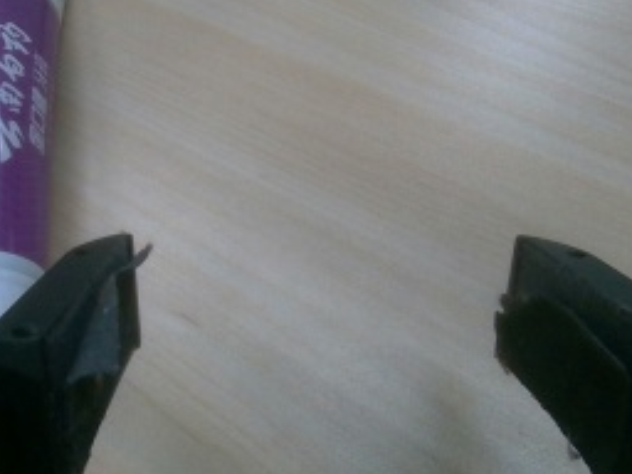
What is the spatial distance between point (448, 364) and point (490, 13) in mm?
131

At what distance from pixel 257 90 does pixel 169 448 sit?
0.113 metres

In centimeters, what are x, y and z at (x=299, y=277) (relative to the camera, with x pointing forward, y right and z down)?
(14.3, -0.5, 1.1)

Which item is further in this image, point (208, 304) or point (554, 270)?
point (208, 304)

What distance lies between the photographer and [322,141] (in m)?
0.166

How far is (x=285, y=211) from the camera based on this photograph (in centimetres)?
15.4

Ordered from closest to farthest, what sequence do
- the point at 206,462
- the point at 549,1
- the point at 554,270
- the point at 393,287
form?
the point at 554,270 < the point at 206,462 < the point at 393,287 < the point at 549,1

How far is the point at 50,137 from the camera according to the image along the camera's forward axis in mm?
149

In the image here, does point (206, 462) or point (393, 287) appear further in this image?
point (393, 287)

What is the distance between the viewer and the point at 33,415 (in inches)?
2.47

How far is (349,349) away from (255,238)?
0.132 feet

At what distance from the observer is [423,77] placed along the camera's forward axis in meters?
0.180

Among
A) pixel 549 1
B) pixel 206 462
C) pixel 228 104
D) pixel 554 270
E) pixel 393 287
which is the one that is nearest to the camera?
pixel 554 270

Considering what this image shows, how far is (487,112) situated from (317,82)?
5.5cm

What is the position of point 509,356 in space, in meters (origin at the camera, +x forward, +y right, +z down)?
(0.098, 0.034, 0.021)

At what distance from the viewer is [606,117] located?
0.562ft

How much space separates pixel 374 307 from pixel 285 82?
84 mm

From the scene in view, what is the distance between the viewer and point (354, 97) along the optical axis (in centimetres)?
17.6

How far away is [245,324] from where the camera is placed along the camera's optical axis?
0.136 metres

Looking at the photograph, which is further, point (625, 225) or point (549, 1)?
point (549, 1)

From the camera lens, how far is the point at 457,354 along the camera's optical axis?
0.438 feet

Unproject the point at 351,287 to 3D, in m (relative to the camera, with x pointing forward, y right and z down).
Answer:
(0.142, 0.009, 0.013)

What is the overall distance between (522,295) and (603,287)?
1.8 cm
